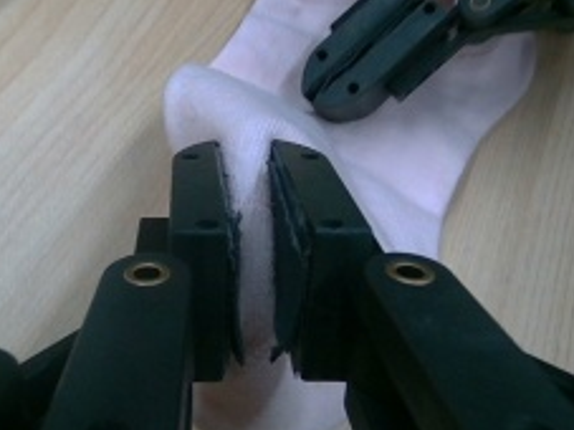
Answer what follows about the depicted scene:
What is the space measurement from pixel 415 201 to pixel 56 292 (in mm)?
102

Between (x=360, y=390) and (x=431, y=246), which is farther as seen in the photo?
(x=431, y=246)

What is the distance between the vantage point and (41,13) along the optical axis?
0.17 m

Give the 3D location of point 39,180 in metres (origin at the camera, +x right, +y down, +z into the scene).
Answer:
(-0.066, -0.009, 0.138)

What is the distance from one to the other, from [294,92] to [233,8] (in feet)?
0.14

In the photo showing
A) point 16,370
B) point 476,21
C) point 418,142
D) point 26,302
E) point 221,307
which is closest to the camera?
point 16,370

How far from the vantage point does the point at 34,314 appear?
12.1cm

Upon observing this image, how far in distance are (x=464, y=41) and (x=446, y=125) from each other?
0.119 ft

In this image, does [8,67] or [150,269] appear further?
[8,67]

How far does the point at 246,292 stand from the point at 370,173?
0.257ft

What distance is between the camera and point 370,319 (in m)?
0.07

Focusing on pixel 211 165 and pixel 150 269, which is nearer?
pixel 150 269

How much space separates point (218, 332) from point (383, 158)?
4.02 inches

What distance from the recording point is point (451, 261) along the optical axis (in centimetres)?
15.9

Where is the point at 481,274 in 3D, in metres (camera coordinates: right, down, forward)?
(0.052, 0.016, 0.160)

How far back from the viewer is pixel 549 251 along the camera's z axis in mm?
171

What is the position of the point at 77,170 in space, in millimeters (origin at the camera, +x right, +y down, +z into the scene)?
(-57, -12, 142)

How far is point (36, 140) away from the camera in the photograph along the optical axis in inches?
5.66

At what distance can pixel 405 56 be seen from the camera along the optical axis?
0.15m

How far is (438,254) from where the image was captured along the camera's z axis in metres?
0.16

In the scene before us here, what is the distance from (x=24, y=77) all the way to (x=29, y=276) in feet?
0.21

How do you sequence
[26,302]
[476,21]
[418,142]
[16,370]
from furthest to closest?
[418,142], [476,21], [26,302], [16,370]

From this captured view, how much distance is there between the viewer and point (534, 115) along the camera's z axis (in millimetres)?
200
